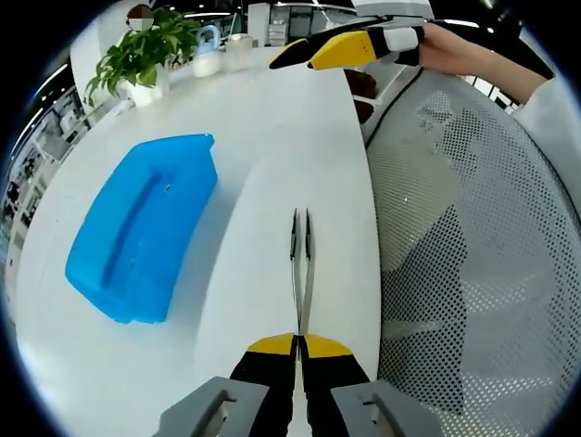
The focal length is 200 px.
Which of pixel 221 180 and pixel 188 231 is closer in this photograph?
pixel 188 231

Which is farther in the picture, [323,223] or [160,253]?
[323,223]

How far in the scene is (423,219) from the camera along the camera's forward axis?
153 millimetres

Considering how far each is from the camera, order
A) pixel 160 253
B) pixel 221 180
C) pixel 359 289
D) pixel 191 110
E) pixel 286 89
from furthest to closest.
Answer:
pixel 286 89 → pixel 191 110 → pixel 221 180 → pixel 359 289 → pixel 160 253

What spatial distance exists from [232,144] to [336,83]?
1.173 feet

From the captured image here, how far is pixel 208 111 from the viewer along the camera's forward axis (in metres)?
0.309

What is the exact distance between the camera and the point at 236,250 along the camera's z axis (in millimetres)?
156

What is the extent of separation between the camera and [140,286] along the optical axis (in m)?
0.092

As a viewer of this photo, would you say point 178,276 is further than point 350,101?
No

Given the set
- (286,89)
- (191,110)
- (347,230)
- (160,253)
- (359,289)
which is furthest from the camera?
(286,89)

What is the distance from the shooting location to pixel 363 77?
2.398 ft

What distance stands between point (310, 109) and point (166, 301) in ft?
1.095

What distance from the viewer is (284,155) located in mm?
223

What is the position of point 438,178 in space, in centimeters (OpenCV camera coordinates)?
(14.2, -4.3, 14.8)

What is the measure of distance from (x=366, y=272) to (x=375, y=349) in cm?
6.2

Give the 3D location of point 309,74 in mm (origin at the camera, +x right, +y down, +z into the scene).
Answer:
(46, -419, 454)

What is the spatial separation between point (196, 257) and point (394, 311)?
179 mm

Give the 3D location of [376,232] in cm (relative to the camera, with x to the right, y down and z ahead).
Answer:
(7.8, 1.2, 16.6)

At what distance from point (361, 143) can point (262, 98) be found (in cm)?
21.8

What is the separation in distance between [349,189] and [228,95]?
14.02 inches

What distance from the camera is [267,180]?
0.655ft

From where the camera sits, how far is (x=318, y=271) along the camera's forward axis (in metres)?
0.146

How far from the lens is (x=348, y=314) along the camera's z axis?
0.414ft
